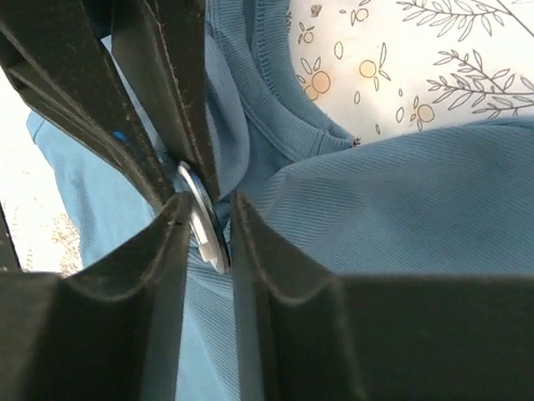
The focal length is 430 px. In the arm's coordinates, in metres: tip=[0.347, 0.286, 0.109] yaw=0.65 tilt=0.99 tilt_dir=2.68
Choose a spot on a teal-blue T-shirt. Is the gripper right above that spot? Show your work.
Teal-blue T-shirt: pixel (408, 208)
Where the gripper would land: (216, 199)
Gap right in the image ≈ 0.049 m
Gap up in the image ≈ -0.011 m
Image right, in the arm's axes = (cos(yaw), sin(yaw)) = (cos(0.65), sin(0.65)) = (0.796, 0.605)
Image up, in the arm's axes = (-sin(yaw), cos(yaw)) = (-0.605, 0.796)
Move = gap right * image right + gap up * image up = 0.049 * (0.796, 0.605) + (-0.011) * (-0.605, 0.796) = (0.046, 0.021) m
New position = tip + move = (0.347, 0.286) + (0.046, 0.021) = (0.393, 0.307) m
Length of the move = sqrt(0.046^2 + 0.021^2) = 0.051 m
Lined up (within 0.02 m)? 0.051 >= 0.02, so no
